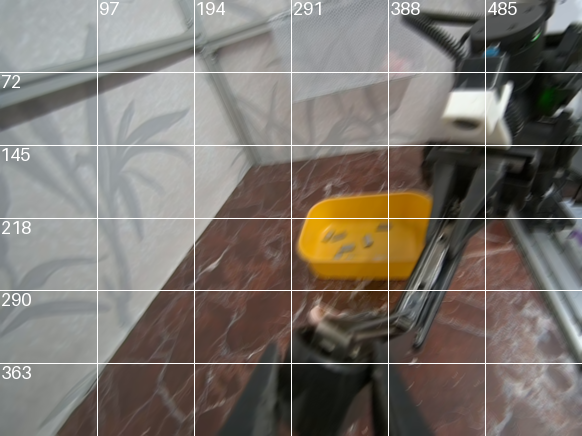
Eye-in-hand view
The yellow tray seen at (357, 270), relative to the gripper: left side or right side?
For the yellow tray seen at (357, 270), it's right.
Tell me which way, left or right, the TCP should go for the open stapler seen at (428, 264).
Pretty sure it's right.
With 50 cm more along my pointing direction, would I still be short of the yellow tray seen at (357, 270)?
No
